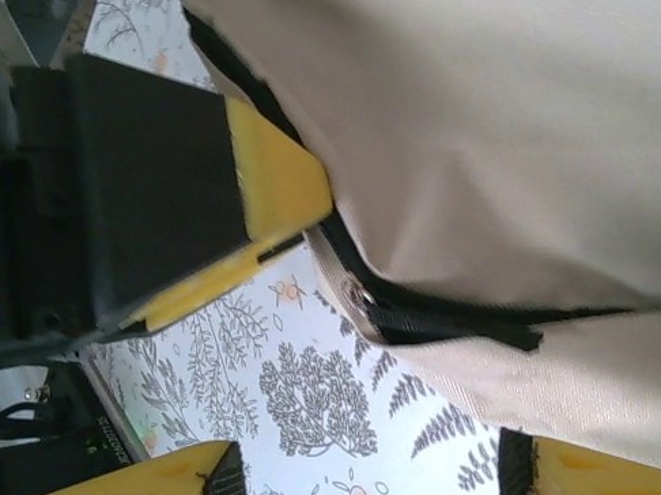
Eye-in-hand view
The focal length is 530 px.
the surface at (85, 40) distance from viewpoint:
0.44 meters.
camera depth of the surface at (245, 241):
0.12 meters.
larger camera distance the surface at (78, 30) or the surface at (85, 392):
The surface at (78, 30).
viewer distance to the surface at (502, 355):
0.14 meters.
